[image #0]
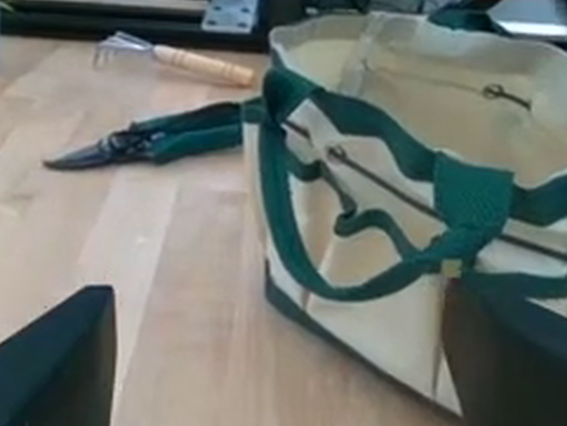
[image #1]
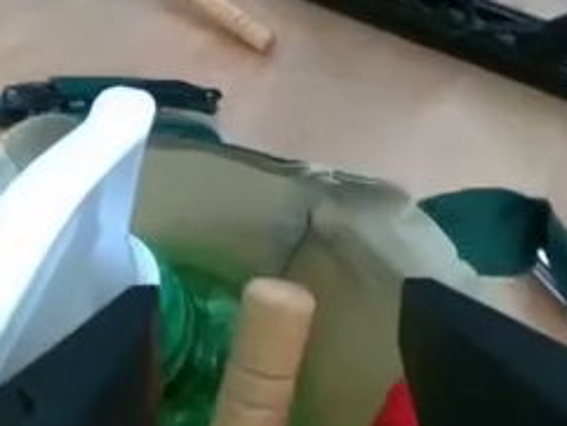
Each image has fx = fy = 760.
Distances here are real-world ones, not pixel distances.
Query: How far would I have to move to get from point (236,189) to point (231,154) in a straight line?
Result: 10 mm
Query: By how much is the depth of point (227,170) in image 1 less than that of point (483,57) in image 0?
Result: 172 mm
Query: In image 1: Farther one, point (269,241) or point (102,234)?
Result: point (269,241)
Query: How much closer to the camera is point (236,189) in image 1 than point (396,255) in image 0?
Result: 93 mm
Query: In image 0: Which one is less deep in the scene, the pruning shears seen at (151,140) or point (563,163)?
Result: point (563,163)
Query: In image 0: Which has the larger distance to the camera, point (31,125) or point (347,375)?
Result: point (31,125)
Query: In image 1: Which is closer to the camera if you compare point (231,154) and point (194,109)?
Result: point (231,154)
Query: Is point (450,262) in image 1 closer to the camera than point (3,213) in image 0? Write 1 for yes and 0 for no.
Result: 1
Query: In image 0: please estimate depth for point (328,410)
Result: 354 mm
